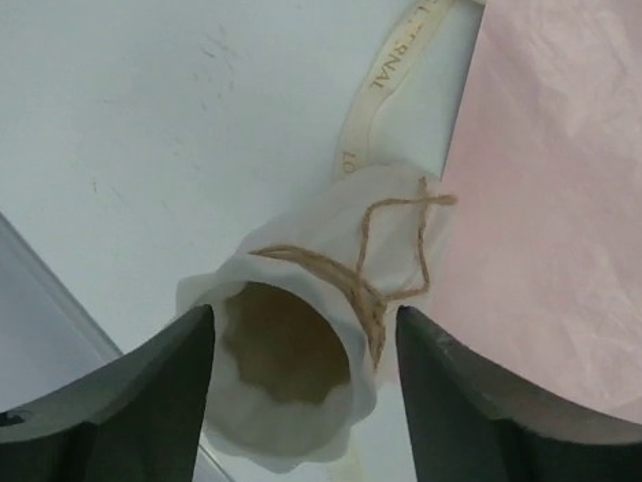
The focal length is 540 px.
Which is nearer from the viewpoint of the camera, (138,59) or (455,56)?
(455,56)

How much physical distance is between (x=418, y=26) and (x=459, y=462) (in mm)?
314

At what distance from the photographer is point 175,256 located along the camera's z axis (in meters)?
0.449

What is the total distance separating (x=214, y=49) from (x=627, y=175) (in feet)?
0.957

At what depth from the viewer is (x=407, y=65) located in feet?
1.161

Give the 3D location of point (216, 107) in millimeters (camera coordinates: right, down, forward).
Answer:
(-79, -101, 408)

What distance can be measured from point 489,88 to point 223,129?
0.193 metres

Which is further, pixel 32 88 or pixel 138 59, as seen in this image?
pixel 32 88

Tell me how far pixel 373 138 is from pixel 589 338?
7.68 inches

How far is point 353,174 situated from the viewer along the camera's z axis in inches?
14.79

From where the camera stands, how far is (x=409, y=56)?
35.2cm

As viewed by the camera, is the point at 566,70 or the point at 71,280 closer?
the point at 566,70

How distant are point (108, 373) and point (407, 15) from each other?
31.7 cm

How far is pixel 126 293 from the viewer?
47.7 centimetres

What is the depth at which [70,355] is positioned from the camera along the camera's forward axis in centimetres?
55.1

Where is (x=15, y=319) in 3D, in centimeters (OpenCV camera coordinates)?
(-31.1, 8.0, 53.4)

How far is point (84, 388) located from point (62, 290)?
0.491 m

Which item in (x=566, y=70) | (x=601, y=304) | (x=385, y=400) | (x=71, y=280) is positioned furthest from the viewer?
(x=71, y=280)

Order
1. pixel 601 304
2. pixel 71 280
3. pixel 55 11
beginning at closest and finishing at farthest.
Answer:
1. pixel 601 304
2. pixel 55 11
3. pixel 71 280

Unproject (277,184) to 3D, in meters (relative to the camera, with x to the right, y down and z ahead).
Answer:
(-0.033, -0.042, 0.404)

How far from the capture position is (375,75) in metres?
0.362

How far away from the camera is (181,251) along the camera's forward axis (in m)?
0.446

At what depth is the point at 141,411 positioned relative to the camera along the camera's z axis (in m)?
0.086
